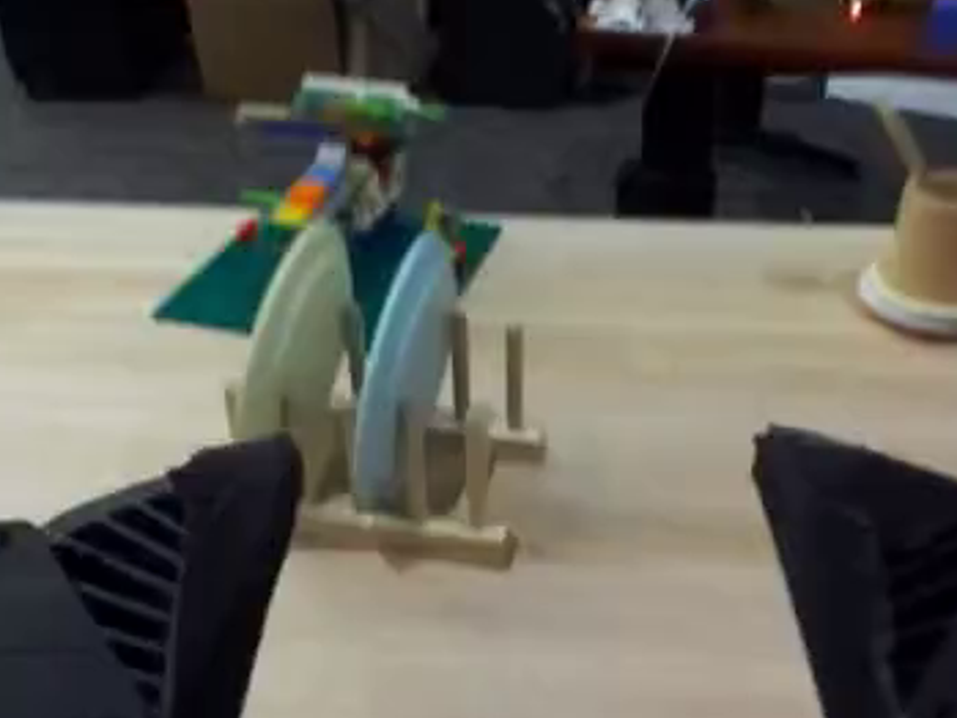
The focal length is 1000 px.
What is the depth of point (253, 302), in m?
0.580
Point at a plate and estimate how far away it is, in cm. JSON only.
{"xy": [409, 343], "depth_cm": 37.4}
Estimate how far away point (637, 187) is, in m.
1.529
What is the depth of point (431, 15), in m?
3.210
